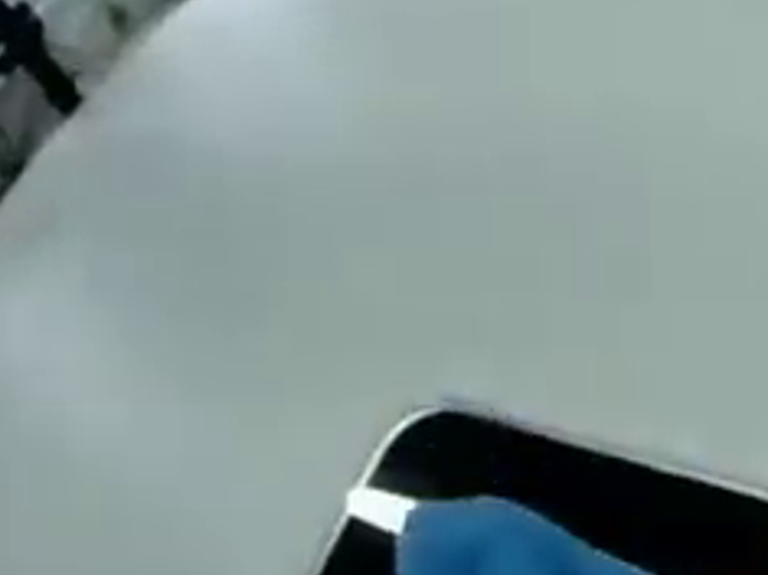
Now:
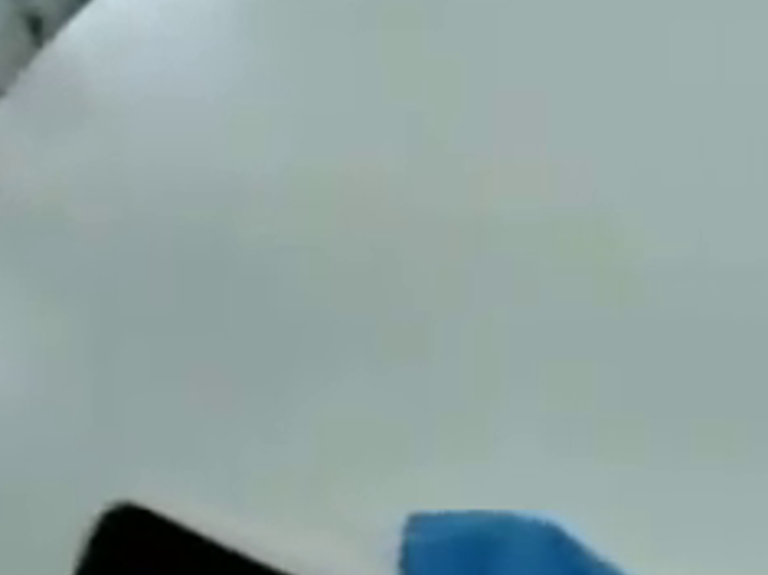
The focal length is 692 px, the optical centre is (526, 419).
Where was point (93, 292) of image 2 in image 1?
[333, 202]
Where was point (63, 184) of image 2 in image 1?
[258, 110]
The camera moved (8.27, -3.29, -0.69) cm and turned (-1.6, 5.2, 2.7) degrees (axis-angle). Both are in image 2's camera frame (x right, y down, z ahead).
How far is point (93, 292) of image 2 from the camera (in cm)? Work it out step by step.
Match in image 1: (333, 202)
Lens distortion: too large to triangulate
Depth ≈ 24.9 cm
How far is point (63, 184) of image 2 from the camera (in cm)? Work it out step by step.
Match in image 1: (258, 110)
Lens distortion: too large to triangulate
Depth ≈ 31.1 cm
